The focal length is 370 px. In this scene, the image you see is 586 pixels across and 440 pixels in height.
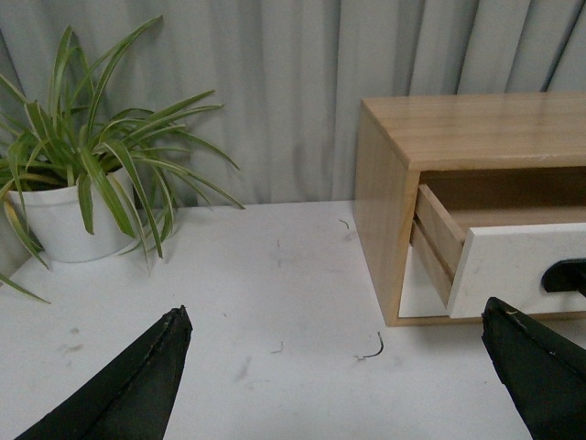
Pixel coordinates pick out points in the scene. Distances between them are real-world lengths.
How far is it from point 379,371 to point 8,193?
50.8 cm

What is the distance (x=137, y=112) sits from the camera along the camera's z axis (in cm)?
59.3

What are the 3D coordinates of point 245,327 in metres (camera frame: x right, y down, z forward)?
(-0.057, 0.123, 0.438)

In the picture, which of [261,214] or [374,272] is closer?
[374,272]

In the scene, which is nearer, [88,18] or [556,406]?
[556,406]

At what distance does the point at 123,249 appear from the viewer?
0.578 meters

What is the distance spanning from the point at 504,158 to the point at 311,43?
0.351 m

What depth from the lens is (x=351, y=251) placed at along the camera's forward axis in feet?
1.845

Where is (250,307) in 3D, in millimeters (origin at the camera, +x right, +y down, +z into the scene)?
(-55, 105, 467)

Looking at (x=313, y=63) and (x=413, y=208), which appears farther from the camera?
(x=313, y=63)

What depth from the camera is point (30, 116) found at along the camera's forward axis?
434 millimetres

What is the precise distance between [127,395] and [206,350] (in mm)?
363

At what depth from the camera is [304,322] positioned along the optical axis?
44.2cm

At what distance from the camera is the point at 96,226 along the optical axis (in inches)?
20.78

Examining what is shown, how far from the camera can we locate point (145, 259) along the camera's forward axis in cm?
55.7

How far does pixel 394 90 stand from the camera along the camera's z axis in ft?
1.923

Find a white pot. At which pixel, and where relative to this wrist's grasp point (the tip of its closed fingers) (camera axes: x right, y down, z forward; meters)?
(64,221), offset (-0.326, -0.026, 0.401)

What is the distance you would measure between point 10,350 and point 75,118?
35.0 cm
